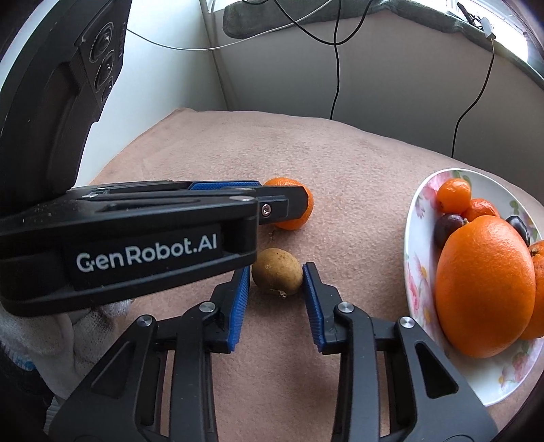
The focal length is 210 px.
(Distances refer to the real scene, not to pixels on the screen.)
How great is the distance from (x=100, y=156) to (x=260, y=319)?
0.325m

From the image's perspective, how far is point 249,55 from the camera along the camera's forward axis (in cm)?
32.9

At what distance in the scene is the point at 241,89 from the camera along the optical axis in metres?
0.406

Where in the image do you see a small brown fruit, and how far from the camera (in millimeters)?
(277, 276), 106 millimeters

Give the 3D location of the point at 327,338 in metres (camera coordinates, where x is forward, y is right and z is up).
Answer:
(0.064, 0.020, -0.044)

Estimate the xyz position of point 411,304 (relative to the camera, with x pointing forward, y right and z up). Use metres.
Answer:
(0.074, 0.063, -0.041)

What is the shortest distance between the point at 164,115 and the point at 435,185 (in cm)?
41.3

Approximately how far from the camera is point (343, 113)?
0.338 meters

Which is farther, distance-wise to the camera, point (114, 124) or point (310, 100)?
point (310, 100)

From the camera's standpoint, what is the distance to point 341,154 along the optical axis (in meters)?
0.191

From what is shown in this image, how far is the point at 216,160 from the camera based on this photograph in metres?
0.210

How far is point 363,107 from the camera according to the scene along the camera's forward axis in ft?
1.019

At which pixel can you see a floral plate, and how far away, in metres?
(416, 272), 0.087 metres

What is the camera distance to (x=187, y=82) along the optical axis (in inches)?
13.13

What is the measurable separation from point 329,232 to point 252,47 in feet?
1.270

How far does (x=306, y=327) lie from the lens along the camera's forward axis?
0.345 feet

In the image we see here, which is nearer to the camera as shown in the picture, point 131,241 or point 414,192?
point 131,241

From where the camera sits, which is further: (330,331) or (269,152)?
(269,152)

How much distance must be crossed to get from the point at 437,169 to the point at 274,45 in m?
0.338

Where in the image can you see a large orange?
(486, 285)
